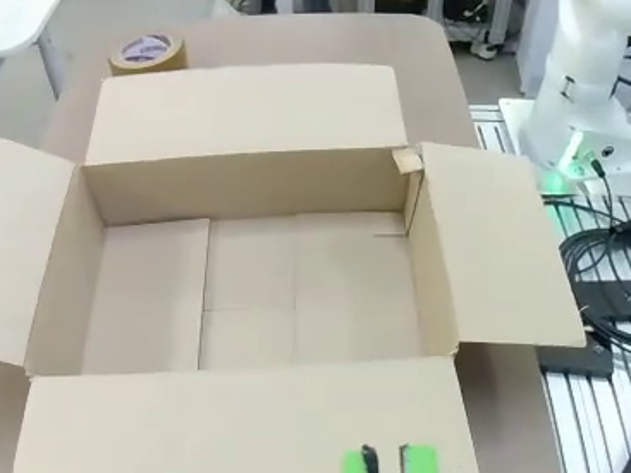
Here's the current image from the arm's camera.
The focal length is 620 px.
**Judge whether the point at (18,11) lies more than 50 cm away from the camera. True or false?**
True

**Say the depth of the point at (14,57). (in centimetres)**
263.2

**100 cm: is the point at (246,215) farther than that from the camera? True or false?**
False

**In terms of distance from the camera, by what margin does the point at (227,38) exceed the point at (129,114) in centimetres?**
29.9

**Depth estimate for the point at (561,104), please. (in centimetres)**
87.5

